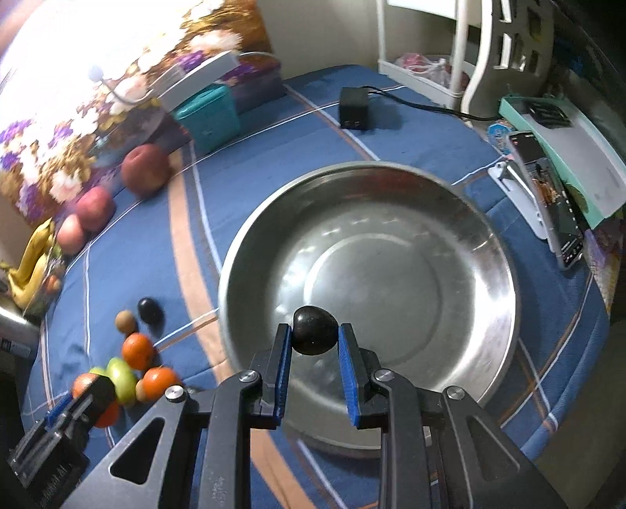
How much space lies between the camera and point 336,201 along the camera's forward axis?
220mm

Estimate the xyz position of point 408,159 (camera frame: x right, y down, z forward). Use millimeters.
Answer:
(111, -126, 240)

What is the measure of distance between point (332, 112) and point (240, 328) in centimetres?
31.1

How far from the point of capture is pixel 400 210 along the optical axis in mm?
206

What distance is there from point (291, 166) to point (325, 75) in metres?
0.294

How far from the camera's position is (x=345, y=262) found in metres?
0.202

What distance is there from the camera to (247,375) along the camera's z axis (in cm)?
7.6

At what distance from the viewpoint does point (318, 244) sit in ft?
0.695

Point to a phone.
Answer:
(548, 195)

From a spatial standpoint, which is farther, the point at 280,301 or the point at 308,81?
the point at 308,81

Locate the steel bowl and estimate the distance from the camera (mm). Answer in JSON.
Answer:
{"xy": [449, 204], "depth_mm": 175}

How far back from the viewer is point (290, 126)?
0.293 m

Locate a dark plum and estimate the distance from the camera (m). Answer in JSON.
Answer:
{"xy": [315, 330], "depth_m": 0.114}

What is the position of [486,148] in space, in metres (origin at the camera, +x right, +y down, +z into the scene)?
(0.246, -0.169, 0.238)

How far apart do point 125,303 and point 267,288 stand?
0.186 meters

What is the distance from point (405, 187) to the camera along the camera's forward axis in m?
0.196

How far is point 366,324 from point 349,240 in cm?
7.5

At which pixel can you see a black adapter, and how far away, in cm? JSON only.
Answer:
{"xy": [354, 107], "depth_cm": 24.1}

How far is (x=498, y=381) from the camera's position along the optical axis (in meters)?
0.114

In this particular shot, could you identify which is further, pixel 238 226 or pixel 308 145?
pixel 308 145
